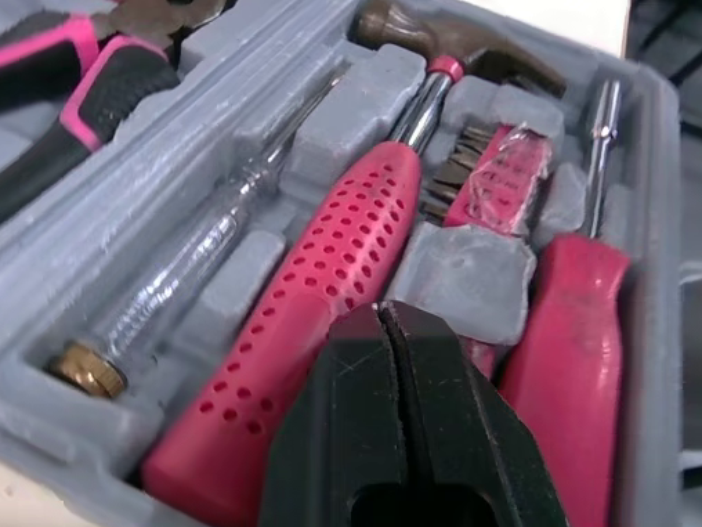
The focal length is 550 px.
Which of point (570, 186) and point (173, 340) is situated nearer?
point (173, 340)

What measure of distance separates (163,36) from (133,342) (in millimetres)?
97

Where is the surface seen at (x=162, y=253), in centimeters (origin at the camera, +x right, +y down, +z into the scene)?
(-4.1, -0.2, 11.5)

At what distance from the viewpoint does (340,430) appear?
0.061 m

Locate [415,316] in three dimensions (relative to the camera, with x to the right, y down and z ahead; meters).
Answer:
(0.011, 0.009, 0.093)

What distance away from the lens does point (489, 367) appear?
0.110 meters

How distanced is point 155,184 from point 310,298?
0.046 meters

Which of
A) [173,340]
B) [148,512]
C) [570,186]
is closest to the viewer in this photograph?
[148,512]

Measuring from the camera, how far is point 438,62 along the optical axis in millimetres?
179

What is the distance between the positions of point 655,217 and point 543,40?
0.080 metres

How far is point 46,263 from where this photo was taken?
9.9 cm

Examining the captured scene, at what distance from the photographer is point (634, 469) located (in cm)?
9.8

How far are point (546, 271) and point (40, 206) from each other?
4.37 inches

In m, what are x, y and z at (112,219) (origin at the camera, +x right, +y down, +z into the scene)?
(-0.049, -0.009, 0.110)

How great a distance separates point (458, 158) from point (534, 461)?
10.3cm

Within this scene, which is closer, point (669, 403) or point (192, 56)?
point (669, 403)

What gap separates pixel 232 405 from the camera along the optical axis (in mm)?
89

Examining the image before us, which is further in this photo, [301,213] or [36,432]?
[301,213]

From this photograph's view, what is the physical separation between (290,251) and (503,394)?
5.2 cm

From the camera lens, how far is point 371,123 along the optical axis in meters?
0.149

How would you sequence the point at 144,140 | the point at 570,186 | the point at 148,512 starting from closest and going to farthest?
the point at 148,512, the point at 144,140, the point at 570,186

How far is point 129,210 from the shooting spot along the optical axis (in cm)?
11.3

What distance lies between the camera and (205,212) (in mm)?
126
